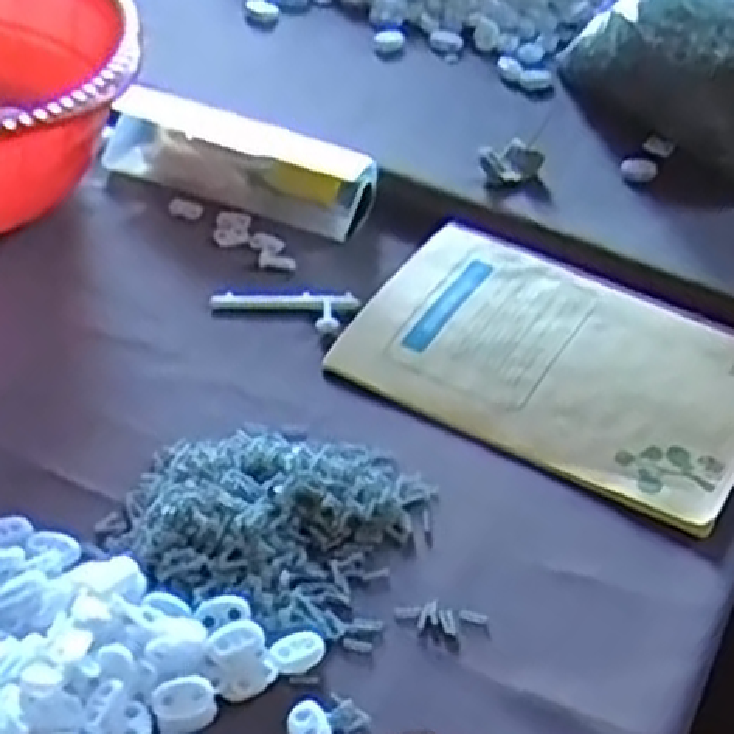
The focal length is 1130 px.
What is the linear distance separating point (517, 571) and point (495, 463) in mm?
70

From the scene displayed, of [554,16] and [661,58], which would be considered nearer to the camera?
[661,58]

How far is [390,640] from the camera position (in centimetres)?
45.4

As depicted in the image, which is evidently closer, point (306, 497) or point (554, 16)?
point (306, 497)

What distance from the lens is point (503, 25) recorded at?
856 millimetres

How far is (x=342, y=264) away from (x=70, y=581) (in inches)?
11.33

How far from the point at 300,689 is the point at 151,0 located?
0.592 m

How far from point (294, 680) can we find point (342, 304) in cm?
24.1

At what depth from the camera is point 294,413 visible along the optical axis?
556 millimetres

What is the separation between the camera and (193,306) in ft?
2.024

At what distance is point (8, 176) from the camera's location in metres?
0.611

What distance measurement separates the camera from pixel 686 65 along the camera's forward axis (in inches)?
28.42

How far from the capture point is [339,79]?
0.818 metres

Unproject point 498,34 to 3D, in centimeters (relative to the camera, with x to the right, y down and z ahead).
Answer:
(9.6, -23.1, 85.0)

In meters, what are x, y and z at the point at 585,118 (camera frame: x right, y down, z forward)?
(0.144, -0.159, 0.770)

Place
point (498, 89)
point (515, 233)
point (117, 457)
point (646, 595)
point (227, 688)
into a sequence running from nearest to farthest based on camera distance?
1. point (227, 688)
2. point (646, 595)
3. point (117, 457)
4. point (515, 233)
5. point (498, 89)

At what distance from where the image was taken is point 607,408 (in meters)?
0.557

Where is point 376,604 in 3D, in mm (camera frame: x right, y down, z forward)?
(4, 99, 467)

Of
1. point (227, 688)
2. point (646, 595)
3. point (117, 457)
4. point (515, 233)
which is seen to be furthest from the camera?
point (515, 233)

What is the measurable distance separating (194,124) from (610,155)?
254 mm

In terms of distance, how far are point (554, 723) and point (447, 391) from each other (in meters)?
0.192

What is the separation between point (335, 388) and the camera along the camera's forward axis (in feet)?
1.882

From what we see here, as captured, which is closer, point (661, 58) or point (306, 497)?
point (306, 497)
